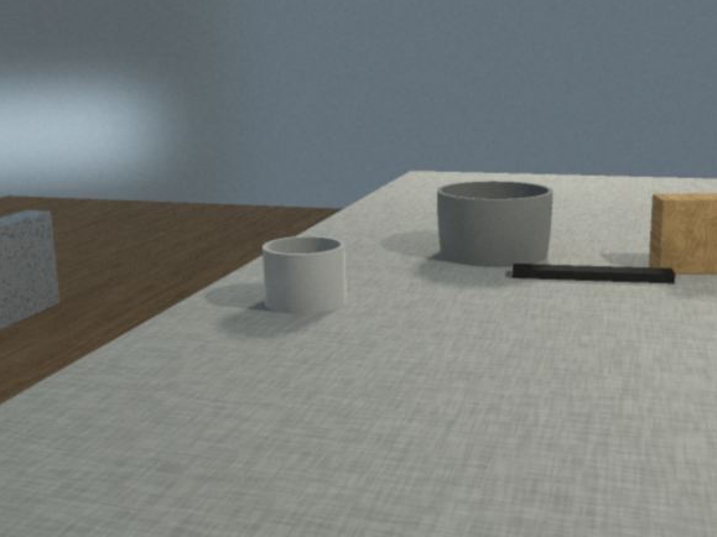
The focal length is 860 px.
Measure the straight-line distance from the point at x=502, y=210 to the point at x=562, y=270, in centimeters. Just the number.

7

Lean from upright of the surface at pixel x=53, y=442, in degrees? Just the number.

90

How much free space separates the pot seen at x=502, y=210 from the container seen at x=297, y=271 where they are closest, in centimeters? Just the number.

14

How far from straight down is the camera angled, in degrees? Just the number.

75

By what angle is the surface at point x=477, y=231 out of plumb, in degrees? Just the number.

3

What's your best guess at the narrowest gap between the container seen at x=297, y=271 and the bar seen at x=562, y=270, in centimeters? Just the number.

15

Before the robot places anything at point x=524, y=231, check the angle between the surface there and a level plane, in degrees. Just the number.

87

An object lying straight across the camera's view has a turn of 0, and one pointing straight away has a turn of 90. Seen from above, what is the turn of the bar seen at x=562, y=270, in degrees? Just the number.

12

